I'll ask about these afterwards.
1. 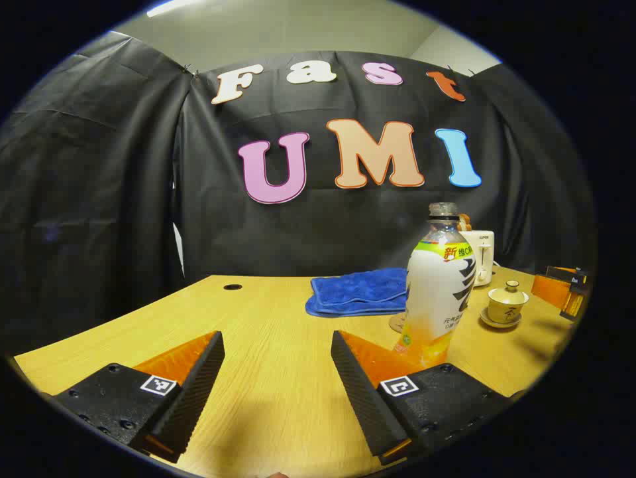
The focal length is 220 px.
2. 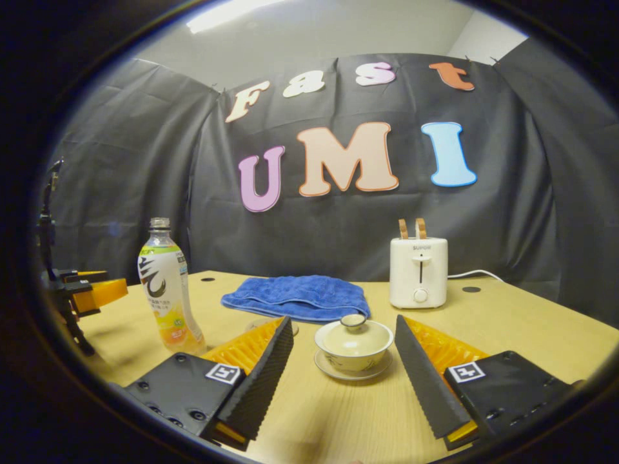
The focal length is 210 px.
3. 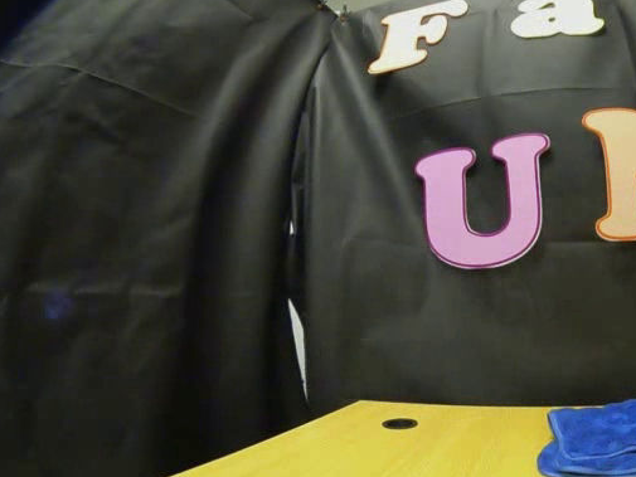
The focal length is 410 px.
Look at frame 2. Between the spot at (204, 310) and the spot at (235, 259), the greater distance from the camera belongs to the spot at (235, 259).
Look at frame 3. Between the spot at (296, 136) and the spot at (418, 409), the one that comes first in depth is the spot at (418, 409).
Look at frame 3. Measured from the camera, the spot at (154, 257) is 75.1 centimetres away.
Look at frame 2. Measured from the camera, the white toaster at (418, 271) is 36.9 centimetres away.
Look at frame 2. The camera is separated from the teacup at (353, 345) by 17.5 centimetres.
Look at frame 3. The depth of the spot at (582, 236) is 62.6 centimetres.
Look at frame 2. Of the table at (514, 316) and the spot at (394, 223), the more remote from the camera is the spot at (394, 223).
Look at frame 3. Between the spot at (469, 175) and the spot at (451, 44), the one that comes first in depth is the spot at (469, 175).
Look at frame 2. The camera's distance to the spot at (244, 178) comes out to 90.5 centimetres.
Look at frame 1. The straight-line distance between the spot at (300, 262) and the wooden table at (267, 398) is 63.3 centimetres.
